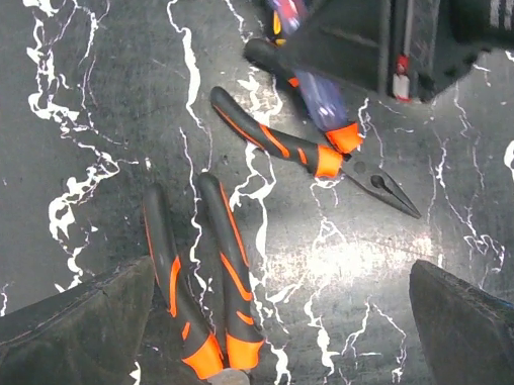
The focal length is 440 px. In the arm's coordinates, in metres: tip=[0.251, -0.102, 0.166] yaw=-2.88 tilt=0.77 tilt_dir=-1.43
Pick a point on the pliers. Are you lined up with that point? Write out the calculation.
Pliers: at (218, 369)
Going straight down, the gripper lands at: (255, 216)
Offset right in the image ≈ -0.026 m
Offset up in the image ≈ -0.100 m
Image right, in the arm's axes = (cos(yaw), sin(yaw)) = (cos(-2.88), sin(-2.88)) = (-0.966, -0.259)
Image up, in the arm's axes = (-sin(yaw), cos(yaw)) = (0.259, -0.966)
Move = offset right · image right + offset up · image up = -0.026 · (-0.966, -0.259) + (-0.100) · (0.259, -0.966) = (-0.001, 0.103) m
Goal = tip + move = (0.251, -0.102) + (-0.001, 0.103) = (0.250, 0.001) m
Length of the move = √((-0.001)² + 0.103²) = 0.103 m
Lined up (within 0.02 m)? 0.103 ≥ 0.02, so no
